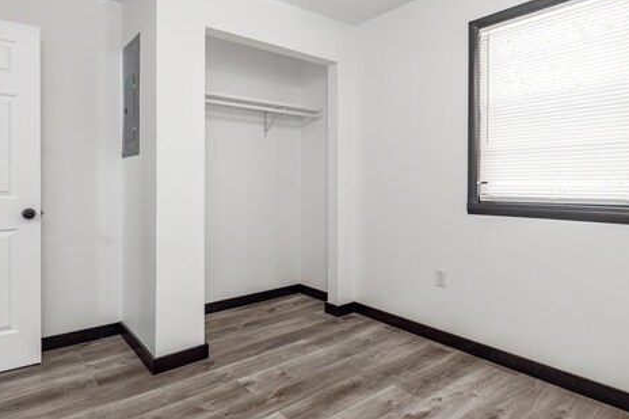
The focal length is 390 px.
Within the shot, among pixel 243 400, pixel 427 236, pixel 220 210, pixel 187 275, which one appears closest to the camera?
pixel 243 400

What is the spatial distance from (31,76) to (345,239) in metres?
2.57

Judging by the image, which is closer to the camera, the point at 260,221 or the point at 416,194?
the point at 416,194

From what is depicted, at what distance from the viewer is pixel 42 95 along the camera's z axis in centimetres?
250

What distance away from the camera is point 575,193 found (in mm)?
2258

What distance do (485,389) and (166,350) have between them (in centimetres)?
187

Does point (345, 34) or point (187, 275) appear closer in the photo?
point (187, 275)

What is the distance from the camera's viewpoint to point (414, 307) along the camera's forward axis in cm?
305

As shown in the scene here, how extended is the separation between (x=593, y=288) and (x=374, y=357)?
1.30 m

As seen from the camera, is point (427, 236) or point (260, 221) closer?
point (427, 236)

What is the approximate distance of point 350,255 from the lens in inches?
137

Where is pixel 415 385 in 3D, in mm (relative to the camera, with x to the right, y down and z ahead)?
(563, 993, 2302)

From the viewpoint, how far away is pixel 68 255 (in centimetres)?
268

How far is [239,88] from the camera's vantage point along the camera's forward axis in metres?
3.52

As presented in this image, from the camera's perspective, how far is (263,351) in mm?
2677

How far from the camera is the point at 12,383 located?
2.18 m

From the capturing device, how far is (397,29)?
3.05 m

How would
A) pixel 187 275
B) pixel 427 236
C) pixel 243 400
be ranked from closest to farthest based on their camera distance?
1. pixel 243 400
2. pixel 187 275
3. pixel 427 236

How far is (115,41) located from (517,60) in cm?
279

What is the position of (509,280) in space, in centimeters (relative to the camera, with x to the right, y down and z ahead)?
(119, 43, 252)

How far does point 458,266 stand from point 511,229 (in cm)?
44

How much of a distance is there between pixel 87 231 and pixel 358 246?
2.18 metres

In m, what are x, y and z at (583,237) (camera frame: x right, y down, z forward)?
(1.45, 0.15, 2.21)
